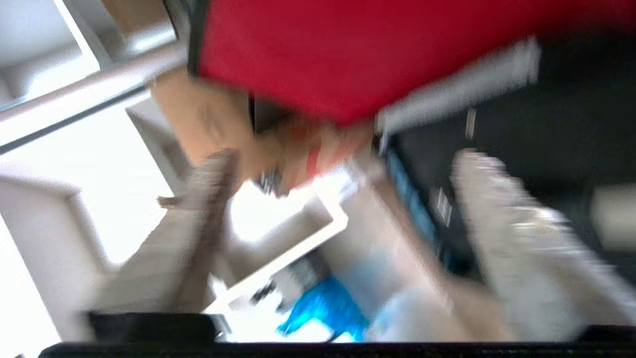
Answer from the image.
- From the camera, how far is the spot at x=224, y=142? Use inches. Digits only.
= 21.1
- I'd like the distance from the camera to the spot at x=90, y=126. Use inches. Digits only.
= 32.4
- Please determine whether the spot at x=19, y=342 is closer to the camera than the spot at x=513, y=103. Write 1 for yes and 0 for no.
= 0
- From the camera, how far is the spot at x=284, y=124? Use inches. Digits only.
= 21.1
